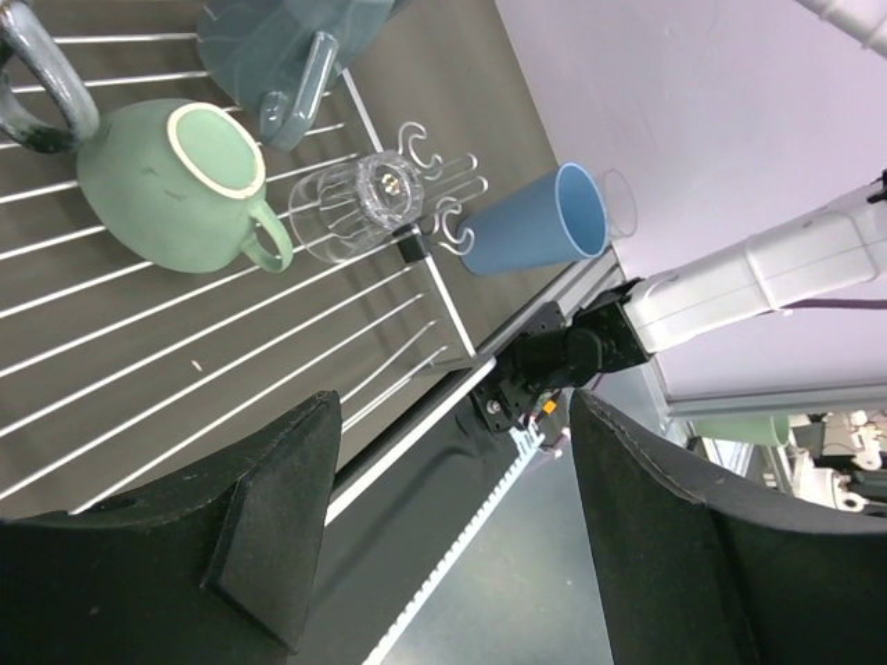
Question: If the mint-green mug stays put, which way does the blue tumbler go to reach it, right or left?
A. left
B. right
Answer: A.

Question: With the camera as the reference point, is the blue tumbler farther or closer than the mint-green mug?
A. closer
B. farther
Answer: B.

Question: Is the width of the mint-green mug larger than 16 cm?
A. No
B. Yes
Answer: A.

